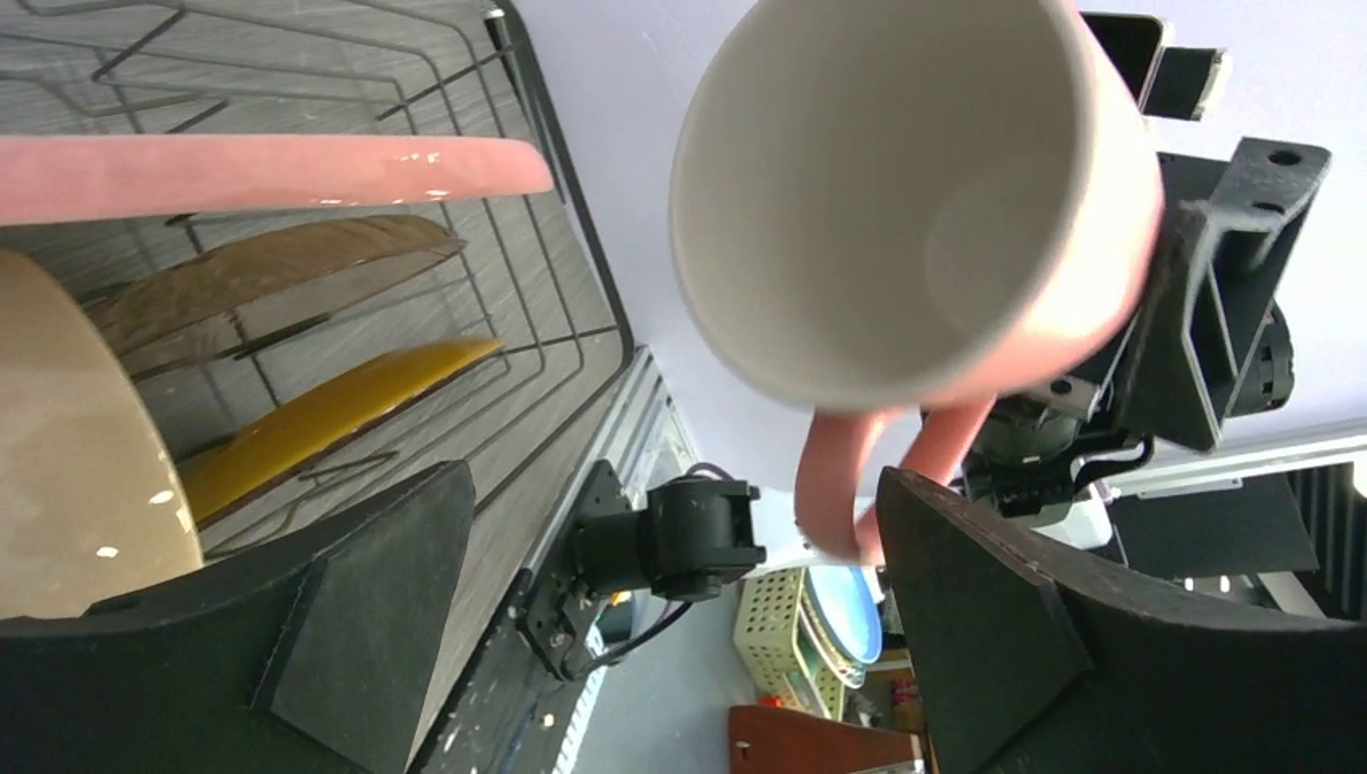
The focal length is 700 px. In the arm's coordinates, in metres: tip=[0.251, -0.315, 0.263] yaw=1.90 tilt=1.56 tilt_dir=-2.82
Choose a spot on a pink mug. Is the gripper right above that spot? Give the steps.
Pink mug: at (918, 186)
Spot straight below the gripper: (668, 474)
Error right in the picture ≈ -0.012 m (as if seen from straight overhead; perspective puts the point's pixel right of the landing spot)
Error up in the picture ≈ 0.048 m
Picture right, in the arm's axes = (cos(yaw), sin(yaw)) = (cos(1.90), sin(1.90)) = (-0.323, 0.946)
Picture up, in the arm's axes = (-sin(yaw), cos(yaw)) = (-0.946, -0.323)
Move = error right × picture right + error up × picture up = -0.012 × (-0.323, 0.946) + 0.048 × (-0.946, -0.323) = (-0.042, -0.027) m
Goal = tip + move = (0.251, -0.315) + (-0.042, -0.027) = (0.209, -0.342) m
Distance to move = √((-0.042)² + (-0.027)²) = 0.050 m
Lined up (within 0.02 m)? 0.050 ≥ 0.02, so no
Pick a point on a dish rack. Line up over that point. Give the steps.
Dish rack: at (116, 65)
Spot straight below the gripper: (668, 474)
Error right in the picture ≈ -0.088 m
Error up in the picture ≈ 0.230 m
Picture right, in the arm's axes = (cos(yaw), sin(yaw)) = (cos(1.90), sin(1.90)) = (-0.323, 0.946)
Picture up, in the arm's axes = (-sin(yaw), cos(yaw)) = (-0.946, -0.323)
Move = error right × picture right + error up × picture up = -0.088 × (-0.323, 0.946) + 0.230 × (-0.946, -0.323) = (-0.189, -0.158) m
Goal = tip + move = (0.251, -0.315) + (-0.189, -0.158) = (0.062, -0.473) m
Distance to move = √((-0.189)² + (-0.158)²) = 0.246 m
Lined up before moving (within 0.02 m)? 0.246 ≥ 0.02, so no
